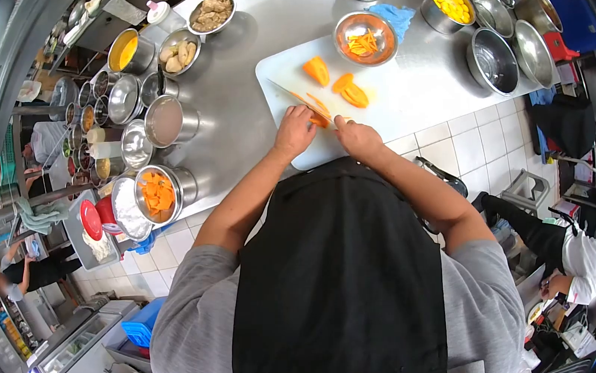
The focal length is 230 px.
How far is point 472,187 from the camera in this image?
1.244 m

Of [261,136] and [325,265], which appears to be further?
[261,136]

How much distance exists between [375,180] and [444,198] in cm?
14.0

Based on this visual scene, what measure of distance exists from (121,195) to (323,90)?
773 millimetres

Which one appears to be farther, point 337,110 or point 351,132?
point 337,110

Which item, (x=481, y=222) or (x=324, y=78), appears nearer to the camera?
(x=481, y=222)

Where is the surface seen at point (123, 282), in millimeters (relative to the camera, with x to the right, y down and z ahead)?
(-1712, 961, 1623)

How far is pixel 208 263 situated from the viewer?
12.00 inches

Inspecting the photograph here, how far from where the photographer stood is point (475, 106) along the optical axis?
568 millimetres

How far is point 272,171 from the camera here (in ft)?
1.669

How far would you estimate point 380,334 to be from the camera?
167 mm

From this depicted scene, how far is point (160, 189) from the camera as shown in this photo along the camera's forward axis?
0.566 meters

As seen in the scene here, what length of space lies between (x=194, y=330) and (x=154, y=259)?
1905mm

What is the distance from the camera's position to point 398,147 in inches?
51.63

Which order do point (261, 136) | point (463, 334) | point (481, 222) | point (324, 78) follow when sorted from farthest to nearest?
point (261, 136), point (324, 78), point (481, 222), point (463, 334)

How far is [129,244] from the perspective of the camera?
915 mm

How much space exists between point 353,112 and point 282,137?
212mm

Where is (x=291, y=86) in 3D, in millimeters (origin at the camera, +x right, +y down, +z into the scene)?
(-16, -267, 576)

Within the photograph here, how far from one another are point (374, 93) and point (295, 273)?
528 mm

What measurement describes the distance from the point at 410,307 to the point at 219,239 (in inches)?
12.13

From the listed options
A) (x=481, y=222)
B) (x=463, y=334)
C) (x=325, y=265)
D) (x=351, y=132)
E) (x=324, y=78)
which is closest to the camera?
(x=463, y=334)

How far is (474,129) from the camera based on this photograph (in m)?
1.192

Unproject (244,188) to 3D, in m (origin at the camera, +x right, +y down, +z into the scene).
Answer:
(-0.110, 0.004, 0.466)
